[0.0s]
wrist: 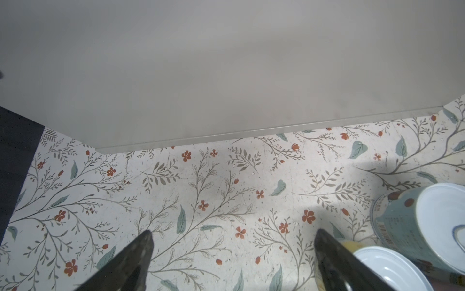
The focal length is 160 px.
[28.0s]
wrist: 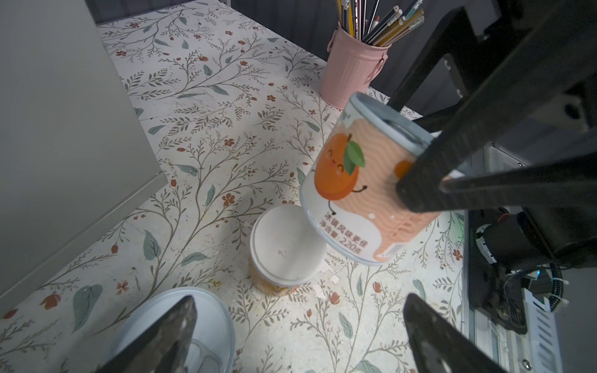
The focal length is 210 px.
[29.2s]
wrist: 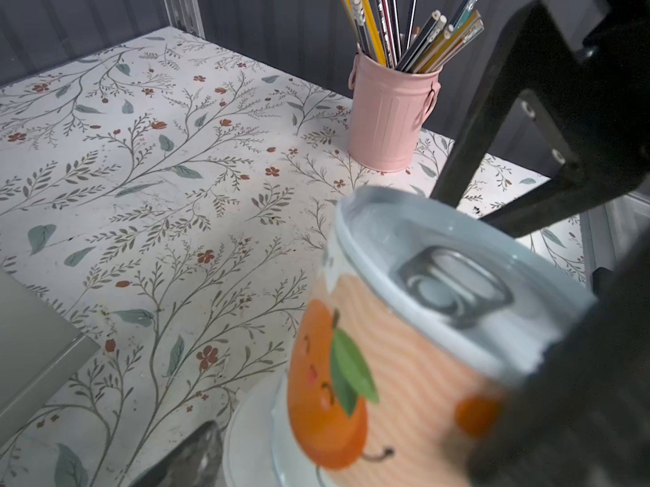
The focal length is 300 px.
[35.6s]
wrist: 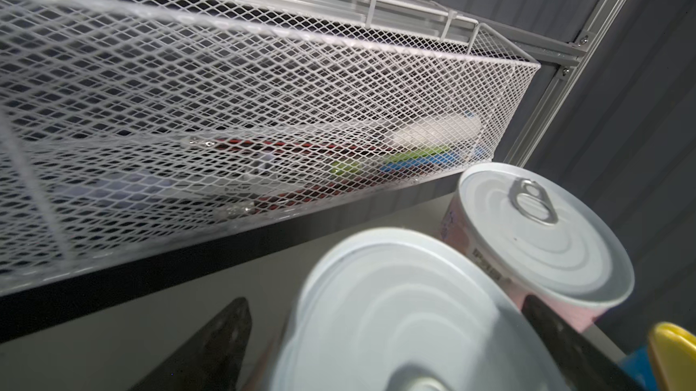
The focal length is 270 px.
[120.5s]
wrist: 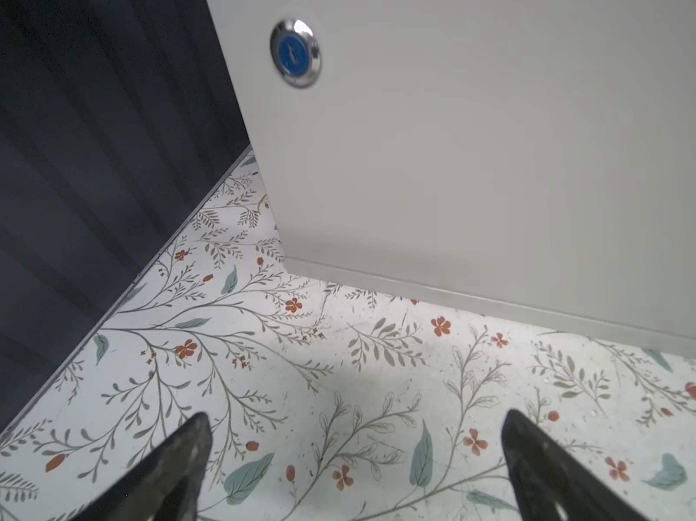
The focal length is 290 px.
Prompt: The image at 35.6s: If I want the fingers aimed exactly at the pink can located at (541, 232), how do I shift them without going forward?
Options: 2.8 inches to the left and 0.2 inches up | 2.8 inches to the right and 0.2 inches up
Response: 2.8 inches to the right and 0.2 inches up

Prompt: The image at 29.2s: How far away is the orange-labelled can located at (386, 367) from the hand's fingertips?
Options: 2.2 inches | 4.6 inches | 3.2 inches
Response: 2.2 inches

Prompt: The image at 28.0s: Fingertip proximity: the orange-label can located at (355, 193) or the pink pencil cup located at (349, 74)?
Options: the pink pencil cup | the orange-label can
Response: the orange-label can

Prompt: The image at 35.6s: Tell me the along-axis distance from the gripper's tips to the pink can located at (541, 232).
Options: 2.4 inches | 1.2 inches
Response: 1.2 inches

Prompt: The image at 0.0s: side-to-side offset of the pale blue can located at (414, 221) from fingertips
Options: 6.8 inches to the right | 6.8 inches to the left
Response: 6.8 inches to the right

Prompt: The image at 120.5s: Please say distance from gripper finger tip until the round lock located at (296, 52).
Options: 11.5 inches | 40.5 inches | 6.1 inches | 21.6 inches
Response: 6.1 inches

